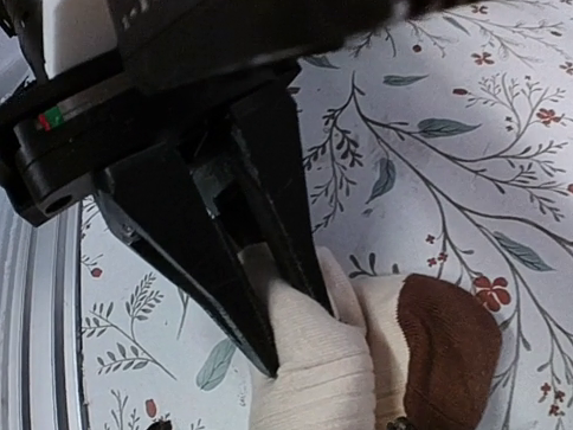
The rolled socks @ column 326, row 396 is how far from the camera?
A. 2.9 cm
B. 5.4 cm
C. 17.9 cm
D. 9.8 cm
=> D. 9.8 cm
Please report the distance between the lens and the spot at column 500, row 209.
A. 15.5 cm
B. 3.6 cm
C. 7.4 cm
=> A. 15.5 cm
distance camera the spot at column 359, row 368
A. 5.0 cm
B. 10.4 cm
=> B. 10.4 cm
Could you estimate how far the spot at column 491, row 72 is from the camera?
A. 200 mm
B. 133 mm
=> A. 200 mm
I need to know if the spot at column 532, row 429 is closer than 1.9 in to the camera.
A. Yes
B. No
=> B. No
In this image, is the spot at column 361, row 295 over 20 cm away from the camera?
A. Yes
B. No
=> B. No
